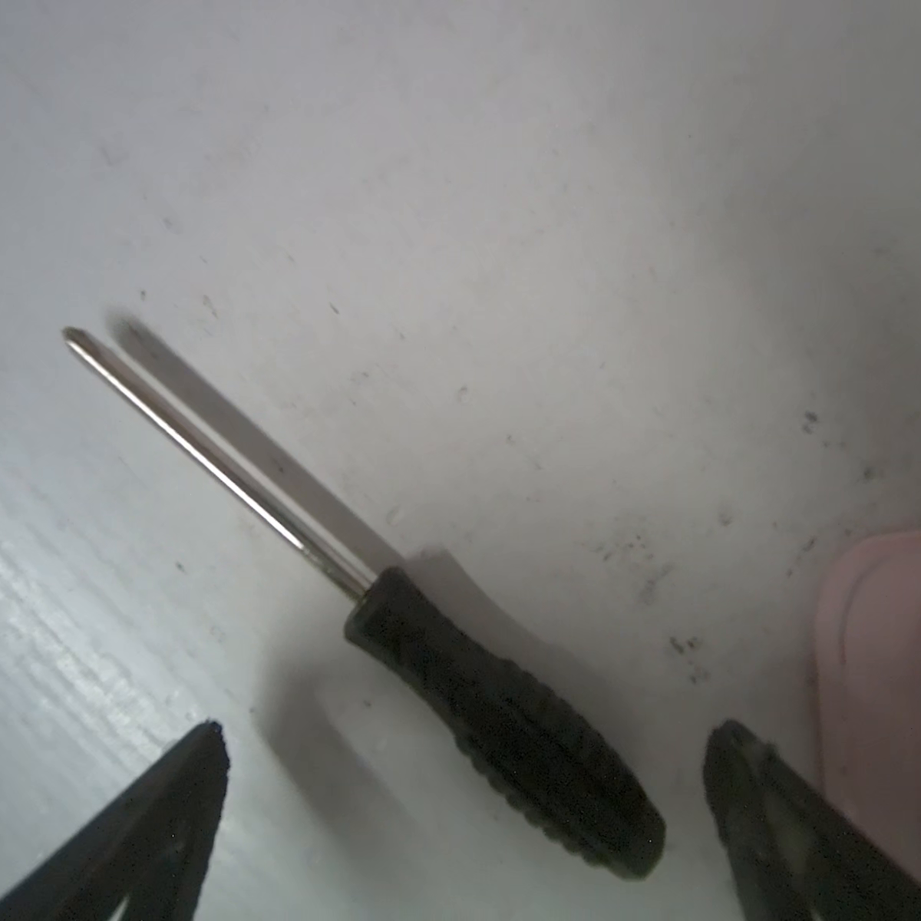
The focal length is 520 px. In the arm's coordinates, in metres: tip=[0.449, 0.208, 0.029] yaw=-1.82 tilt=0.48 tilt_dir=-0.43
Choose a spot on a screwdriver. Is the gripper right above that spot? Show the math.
Screwdriver: at (531, 743)
Going straight down, the gripper lands at: (463, 740)
Offset right in the image ≈ 0.013 m
Offset up in the image ≈ -0.001 m
Image right, in the arm's axes = (cos(yaw), sin(yaw)) = (cos(-1.82), sin(-1.82)) = (-0.247, -0.969)
Image up, in the arm's axes = (-sin(yaw), cos(yaw)) = (0.969, -0.247)
Move = offset right * image right + offset up * image up = 0.013 * (-0.247, -0.969) + (-0.001) * (0.969, -0.247) = (-0.004, -0.012) m
Target = tip + move = (0.449, 0.208) + (-0.004, -0.012) = (0.445, 0.196) m
Length of the move = sqrt((-0.004)^2 + (-0.012)^2) = 0.013 m
Lined up (within 0.02 m)? 0.013 < 0.02, so yes
